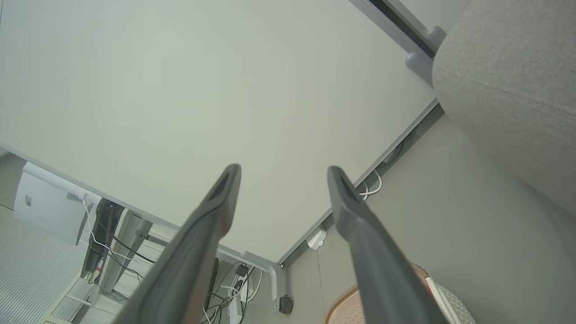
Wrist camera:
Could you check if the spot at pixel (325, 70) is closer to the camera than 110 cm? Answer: yes
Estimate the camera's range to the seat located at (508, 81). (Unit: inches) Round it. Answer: 9 in
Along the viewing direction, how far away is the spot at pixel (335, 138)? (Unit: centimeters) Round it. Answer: 72 cm
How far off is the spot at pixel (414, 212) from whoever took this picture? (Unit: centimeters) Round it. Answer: 63 cm
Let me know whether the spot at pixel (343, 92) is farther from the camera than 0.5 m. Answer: yes
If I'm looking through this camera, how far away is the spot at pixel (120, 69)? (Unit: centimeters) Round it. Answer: 61 cm
